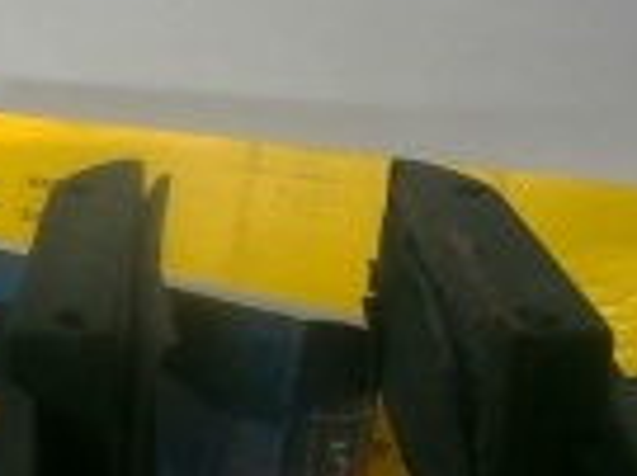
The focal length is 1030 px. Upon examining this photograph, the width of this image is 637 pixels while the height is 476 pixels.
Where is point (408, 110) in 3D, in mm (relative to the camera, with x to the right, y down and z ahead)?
(14, -21, 169)

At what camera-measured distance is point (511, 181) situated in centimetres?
14.5

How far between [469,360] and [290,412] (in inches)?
0.86

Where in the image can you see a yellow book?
[596,252]

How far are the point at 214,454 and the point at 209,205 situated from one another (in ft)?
0.212

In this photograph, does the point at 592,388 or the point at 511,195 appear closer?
the point at 592,388

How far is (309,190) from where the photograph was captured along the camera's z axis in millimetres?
153

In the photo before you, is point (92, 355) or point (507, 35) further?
point (507, 35)

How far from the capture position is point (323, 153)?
0.501 ft

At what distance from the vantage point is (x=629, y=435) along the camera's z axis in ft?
0.238

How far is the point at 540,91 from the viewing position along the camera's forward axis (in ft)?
0.532

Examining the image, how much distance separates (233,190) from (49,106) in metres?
0.056

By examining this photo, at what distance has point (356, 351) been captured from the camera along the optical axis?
0.109 metres

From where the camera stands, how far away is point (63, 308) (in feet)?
0.251

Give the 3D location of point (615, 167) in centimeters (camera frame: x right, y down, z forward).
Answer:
(4.3, -1.1, 15.7)

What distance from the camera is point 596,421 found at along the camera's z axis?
0.076 meters

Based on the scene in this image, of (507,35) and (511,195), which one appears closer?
(511,195)
